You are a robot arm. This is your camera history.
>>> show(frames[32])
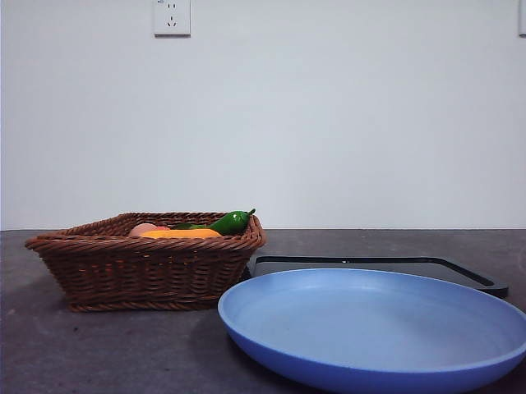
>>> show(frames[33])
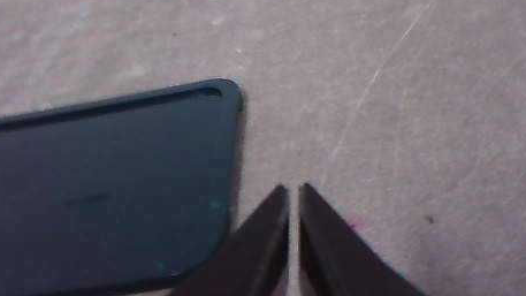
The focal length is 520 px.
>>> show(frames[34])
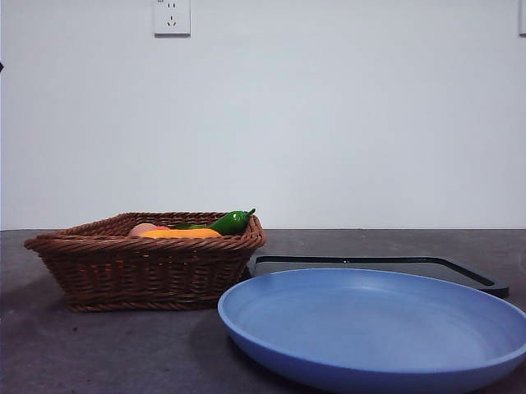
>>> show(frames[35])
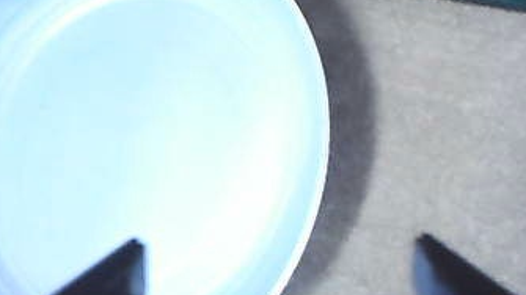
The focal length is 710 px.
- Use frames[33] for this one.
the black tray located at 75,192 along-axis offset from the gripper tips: 16.4 centimetres
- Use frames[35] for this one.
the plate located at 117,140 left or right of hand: left
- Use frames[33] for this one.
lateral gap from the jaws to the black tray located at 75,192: left: 13.1 centimetres
